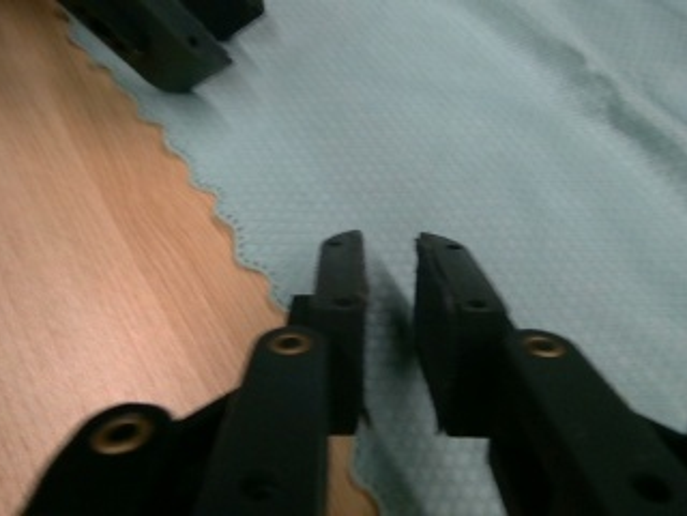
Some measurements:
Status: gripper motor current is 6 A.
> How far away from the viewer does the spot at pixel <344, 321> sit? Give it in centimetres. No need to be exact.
7
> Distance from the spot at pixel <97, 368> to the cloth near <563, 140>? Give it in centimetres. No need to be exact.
14
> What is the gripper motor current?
The gripper motor current is 6 A.
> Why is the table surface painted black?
The table surface isn't black; it is a light brown wood colour.
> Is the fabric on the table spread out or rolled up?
The fabric is spread out over the table, with a few creases.
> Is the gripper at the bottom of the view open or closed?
The gripper is slightly open, with a gap between its two fingers.
